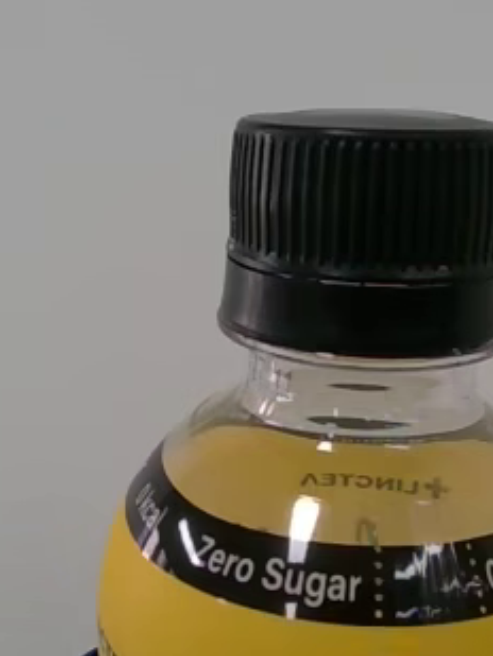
Q1. Looking at this photo, what's the depth of the surface at (20, 432) (cm)?
A1. Roughly 32.4 cm

Q2. Looking at this photo, what's the depth of the surface at (26, 357) (cm)?
A2. Roughly 32.2 cm

Q3. Looking at this photo, what's the depth of the surface at (434, 9) (cm)?
A3. Roughly 29.2 cm

Q4. Looking at this photo, what's the depth of the surface at (88, 304) (cm)?
A4. Roughly 31.7 cm

Q5. Looking at this photo, what's the depth of the surface at (7, 344) (cm)?
A5. Roughly 32.3 cm

Q6. Looking at this photo, what's the depth of the surface at (32, 153) (cm)?
A6. Roughly 32.0 cm

Q7. What's the z-distance of the surface at (166, 30) from the camera (cm)?
A7. Roughly 31.1 cm

